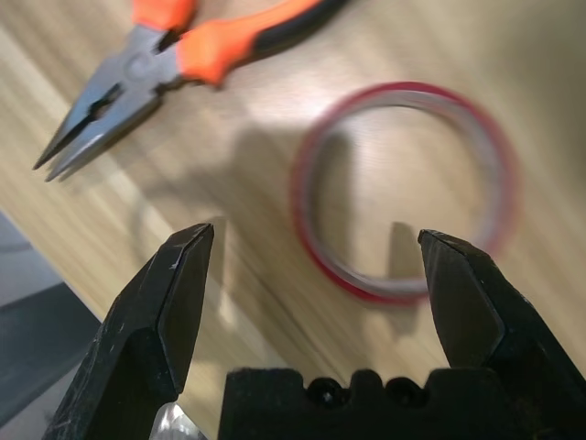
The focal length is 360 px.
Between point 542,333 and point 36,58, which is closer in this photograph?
point 542,333

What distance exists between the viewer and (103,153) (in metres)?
0.15

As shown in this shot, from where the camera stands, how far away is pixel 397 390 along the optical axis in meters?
0.06

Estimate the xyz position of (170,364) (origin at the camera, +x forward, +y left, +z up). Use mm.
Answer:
(83, 27, -33)

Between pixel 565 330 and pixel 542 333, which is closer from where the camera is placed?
pixel 542 333

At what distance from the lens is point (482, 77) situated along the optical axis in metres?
0.15

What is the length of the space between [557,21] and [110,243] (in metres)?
0.20

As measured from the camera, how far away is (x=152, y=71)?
0.14m

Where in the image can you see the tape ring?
(403, 188)

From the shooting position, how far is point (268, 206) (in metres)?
0.15

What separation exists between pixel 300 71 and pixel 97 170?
0.307ft

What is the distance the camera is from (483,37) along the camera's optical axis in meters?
0.14

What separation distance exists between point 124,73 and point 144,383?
0.12 m

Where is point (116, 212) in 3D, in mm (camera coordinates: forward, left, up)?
(154, 73, 3)

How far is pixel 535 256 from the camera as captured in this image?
153mm

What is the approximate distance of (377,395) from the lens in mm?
59

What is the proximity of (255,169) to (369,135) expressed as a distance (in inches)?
1.96

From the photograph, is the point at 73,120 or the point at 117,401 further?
the point at 73,120
